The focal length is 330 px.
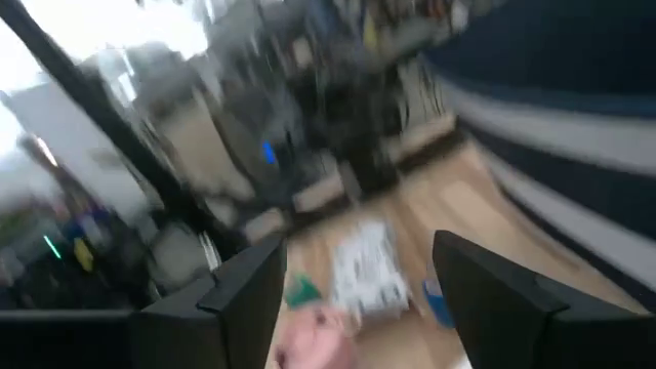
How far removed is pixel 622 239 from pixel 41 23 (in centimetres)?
78.2

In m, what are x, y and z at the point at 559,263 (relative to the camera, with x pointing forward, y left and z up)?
(0.372, -0.259, -0.087)

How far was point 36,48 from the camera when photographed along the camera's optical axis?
52.8cm

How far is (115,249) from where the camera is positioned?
73.6 cm

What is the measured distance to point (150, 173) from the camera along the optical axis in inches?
25.03

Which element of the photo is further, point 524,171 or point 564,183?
point 524,171

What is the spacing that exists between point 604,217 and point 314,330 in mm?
282

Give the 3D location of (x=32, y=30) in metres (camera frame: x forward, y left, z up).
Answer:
(0.519, 0.466, 0.246)

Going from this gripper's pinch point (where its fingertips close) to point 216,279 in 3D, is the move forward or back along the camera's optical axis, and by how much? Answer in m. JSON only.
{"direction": "back", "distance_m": 0.038}

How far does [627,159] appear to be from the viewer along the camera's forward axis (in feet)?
0.51

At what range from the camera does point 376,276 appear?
43.3cm

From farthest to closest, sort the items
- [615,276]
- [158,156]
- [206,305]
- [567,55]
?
[158,156] → [567,55] → [615,276] → [206,305]

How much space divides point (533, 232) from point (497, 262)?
0.41 m

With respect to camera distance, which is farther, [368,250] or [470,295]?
[368,250]

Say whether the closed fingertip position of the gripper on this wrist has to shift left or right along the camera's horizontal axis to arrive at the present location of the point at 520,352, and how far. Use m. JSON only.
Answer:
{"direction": "right", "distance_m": 0.028}

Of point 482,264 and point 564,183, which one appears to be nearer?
point 482,264

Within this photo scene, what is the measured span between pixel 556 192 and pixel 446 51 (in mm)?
224

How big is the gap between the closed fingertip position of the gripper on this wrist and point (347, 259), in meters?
0.40

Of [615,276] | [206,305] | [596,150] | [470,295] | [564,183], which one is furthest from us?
[615,276]

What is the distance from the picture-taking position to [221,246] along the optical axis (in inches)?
28.77

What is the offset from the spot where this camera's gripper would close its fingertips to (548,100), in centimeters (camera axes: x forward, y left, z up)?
(6.8, -10.8, 6.5)

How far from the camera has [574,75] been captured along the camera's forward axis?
0.41m

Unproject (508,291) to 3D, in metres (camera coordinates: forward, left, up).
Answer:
(0.069, -0.037, -0.022)

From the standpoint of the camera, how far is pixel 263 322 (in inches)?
3.21

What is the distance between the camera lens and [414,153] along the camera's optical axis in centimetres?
73.3

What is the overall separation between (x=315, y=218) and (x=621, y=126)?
1.998 ft

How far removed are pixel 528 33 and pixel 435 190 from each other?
0.948 feet
